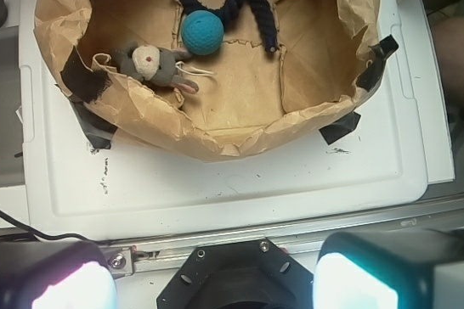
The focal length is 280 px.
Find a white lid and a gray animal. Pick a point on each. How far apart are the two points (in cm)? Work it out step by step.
White lid: pixel (227, 182), depth ≈ 28.0 cm
Gray animal: pixel (155, 64), depth ≈ 25.0 cm
Difference across the image ≈ 12.8 cm
Depth difference = 28.0 - 25.0 = 3.0 cm
Straight-line distance = √(difference across the image² + depth difference²) = √(12.8² + 3.0²) = 13.1 cm
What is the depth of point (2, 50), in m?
0.310
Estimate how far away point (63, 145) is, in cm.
28.8
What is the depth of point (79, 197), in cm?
28.4
